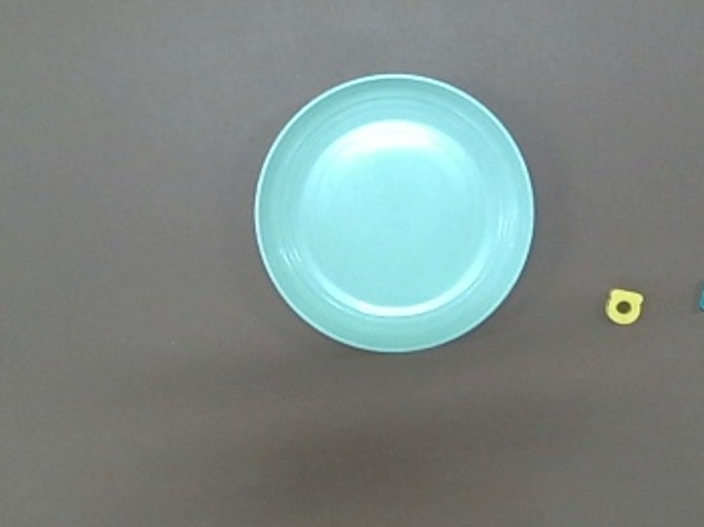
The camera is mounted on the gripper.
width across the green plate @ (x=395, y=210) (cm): 20
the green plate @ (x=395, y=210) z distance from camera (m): 0.57
